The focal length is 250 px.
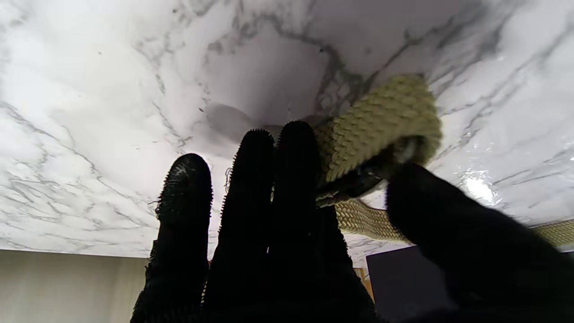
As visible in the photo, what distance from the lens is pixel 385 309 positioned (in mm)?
469

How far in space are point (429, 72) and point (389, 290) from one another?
1.609ft

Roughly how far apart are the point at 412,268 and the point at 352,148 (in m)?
0.462

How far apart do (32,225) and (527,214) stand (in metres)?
0.578

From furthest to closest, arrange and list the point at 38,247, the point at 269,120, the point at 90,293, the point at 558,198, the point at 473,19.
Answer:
the point at 90,293 → the point at 38,247 → the point at 558,198 → the point at 269,120 → the point at 473,19

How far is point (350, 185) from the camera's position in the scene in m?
0.106

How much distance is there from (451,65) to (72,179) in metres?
0.233

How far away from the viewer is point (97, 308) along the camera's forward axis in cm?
40.9

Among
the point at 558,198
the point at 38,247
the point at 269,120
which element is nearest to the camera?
the point at 269,120

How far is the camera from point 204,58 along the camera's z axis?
9.2cm

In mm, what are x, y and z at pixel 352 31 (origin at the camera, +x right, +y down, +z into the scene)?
(25, -47, 85)

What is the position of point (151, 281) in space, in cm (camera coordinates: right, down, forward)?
(-4.8, 4.4, 9.1)

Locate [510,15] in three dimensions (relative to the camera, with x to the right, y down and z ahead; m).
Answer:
(0.079, -0.051, 0.082)

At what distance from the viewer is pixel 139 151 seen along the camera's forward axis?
0.144 metres

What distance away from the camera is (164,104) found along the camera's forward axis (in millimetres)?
112

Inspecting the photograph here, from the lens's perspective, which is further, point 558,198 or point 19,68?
point 558,198

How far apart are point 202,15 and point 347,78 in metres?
0.060

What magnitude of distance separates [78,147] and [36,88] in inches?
1.79

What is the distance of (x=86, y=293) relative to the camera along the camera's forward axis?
0.412 metres

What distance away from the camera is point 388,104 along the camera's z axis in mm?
96

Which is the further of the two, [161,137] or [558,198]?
[558,198]

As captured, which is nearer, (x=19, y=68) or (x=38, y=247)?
(x=19, y=68)

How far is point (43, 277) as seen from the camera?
39.5 centimetres
